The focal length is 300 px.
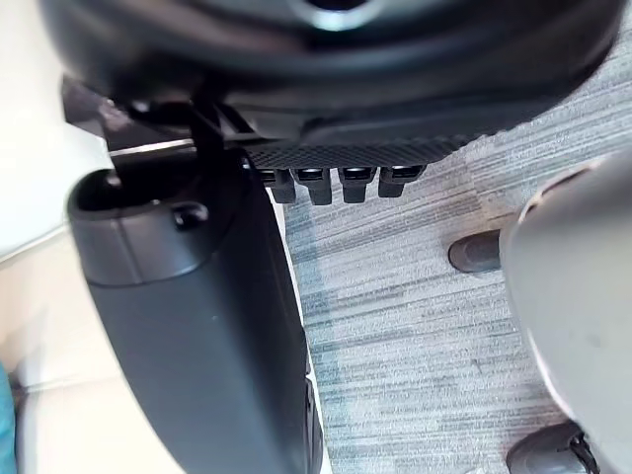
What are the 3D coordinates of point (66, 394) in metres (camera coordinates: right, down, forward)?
(-0.283, 0.169, 0.325)

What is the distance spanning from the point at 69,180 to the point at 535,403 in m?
0.708

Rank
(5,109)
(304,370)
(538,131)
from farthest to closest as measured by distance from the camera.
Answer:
(538,131) > (5,109) > (304,370)

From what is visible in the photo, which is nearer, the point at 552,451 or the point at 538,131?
the point at 552,451

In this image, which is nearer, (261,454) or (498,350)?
(261,454)

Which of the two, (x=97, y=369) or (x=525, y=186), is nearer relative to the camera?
(x=97, y=369)

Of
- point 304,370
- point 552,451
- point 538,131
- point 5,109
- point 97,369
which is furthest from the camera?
point 538,131

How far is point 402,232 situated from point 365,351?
0.817 feet

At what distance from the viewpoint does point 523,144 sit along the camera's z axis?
54.3cm

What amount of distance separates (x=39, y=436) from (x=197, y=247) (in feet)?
1.556

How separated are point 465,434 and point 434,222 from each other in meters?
0.379

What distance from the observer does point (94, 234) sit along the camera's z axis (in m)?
0.038

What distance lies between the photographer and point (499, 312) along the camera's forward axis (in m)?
0.527

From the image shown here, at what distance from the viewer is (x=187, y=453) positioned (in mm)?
62

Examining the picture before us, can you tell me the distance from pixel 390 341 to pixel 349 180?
0.536 m

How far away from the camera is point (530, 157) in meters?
0.536

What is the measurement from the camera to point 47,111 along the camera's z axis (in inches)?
10.57

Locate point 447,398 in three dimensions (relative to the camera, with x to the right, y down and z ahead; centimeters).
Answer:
(22.5, 28.3, 54.0)

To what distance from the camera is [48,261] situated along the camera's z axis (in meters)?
0.370

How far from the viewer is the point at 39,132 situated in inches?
10.54

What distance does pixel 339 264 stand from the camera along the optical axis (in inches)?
25.26

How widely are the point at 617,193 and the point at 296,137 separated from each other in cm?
19.3

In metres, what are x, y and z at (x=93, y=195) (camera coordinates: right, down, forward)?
(-0.034, -0.007, 0.044)
